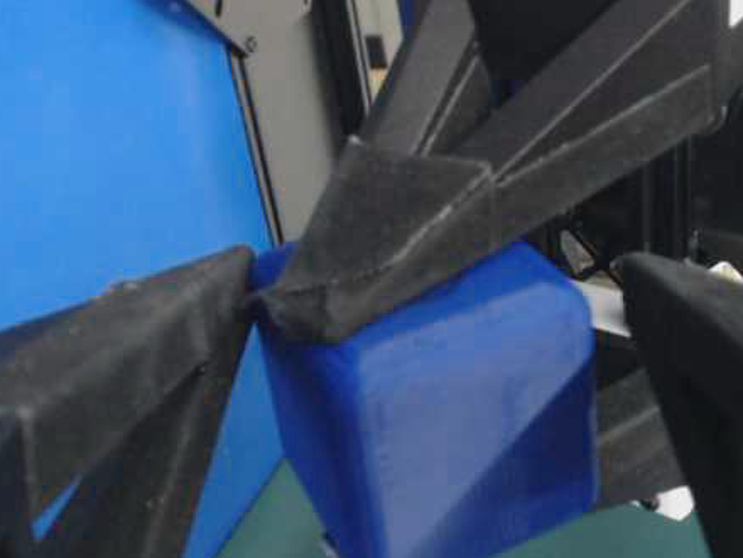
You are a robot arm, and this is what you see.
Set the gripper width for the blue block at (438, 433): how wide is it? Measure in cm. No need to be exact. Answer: 5 centimeters, roughly.
